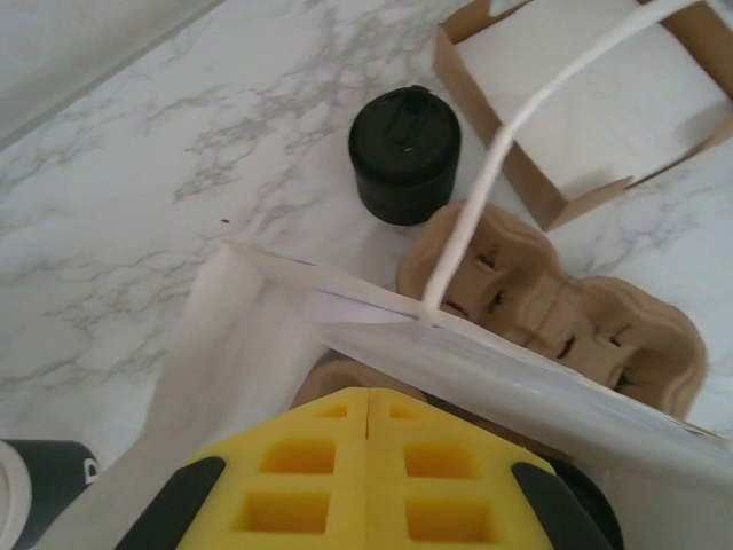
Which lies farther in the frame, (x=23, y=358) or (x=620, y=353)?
(x=23, y=358)

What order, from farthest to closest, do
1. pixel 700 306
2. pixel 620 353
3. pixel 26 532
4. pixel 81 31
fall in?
pixel 81 31 → pixel 700 306 → pixel 620 353 → pixel 26 532

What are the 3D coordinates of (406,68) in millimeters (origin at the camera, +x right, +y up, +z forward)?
(42, 208, 452)

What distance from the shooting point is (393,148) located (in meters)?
0.336

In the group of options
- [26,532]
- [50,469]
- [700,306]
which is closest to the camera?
[26,532]

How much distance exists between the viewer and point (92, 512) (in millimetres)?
111

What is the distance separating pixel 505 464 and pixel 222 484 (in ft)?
0.127

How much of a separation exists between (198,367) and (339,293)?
0.046 metres

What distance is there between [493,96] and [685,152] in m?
0.173

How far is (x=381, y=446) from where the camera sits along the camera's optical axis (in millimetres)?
68

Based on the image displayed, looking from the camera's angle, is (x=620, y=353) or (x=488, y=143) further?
(x=488, y=143)

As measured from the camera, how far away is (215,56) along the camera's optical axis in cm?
47.2

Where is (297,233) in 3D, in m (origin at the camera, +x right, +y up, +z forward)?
(-0.062, 0.036, 0.411)

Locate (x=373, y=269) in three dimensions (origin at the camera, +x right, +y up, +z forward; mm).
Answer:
(8, 3, 397)

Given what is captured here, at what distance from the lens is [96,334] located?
397 mm

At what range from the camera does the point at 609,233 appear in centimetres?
39.2

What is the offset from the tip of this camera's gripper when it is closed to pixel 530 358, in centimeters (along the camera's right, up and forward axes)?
(4.3, 0.7, 2.2)

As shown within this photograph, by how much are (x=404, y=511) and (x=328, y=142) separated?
0.412 m

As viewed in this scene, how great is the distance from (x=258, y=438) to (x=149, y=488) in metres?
0.070

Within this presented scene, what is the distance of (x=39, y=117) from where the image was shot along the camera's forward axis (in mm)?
467

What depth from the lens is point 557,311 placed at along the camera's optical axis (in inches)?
12.29

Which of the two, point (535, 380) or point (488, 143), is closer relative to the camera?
point (535, 380)

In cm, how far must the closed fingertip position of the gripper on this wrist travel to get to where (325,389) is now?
24.5

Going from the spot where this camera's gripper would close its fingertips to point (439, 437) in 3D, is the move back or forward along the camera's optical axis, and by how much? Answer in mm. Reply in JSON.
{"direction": "back", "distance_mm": 24}

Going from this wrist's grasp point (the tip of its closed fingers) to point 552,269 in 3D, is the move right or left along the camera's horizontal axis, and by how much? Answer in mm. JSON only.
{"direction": "right", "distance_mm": 134}

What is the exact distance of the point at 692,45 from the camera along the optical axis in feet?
1.332

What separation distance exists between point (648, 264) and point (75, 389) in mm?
507
